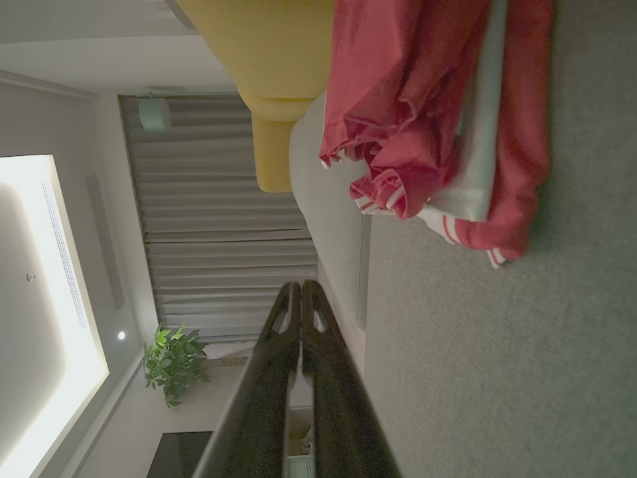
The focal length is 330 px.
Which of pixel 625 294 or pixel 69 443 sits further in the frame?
pixel 69 443

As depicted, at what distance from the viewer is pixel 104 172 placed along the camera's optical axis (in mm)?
3401

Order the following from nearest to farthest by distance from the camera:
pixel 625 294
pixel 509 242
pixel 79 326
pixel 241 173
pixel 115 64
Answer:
pixel 625 294, pixel 509 242, pixel 115 64, pixel 79 326, pixel 241 173

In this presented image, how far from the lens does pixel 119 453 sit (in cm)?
253.0

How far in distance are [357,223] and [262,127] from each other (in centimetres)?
233.1

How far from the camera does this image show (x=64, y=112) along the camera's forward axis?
2.806m

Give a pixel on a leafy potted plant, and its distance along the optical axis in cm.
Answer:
[176,361], 324.0 cm

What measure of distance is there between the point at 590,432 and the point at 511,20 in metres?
0.168

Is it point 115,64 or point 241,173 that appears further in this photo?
point 241,173

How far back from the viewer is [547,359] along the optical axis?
0.447 ft

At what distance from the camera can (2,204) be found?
6.436 feet

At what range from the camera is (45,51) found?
1.664m

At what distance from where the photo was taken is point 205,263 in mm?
3883

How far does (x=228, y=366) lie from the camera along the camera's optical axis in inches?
141.63

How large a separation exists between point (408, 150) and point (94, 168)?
3.917 m

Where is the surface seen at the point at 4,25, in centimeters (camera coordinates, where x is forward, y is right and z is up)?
(146.8, -149.6, 102.7)

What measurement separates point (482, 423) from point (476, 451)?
20 millimetres

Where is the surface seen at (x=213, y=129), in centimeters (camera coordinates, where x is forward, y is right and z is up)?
(352.1, -111.9, 116.9)
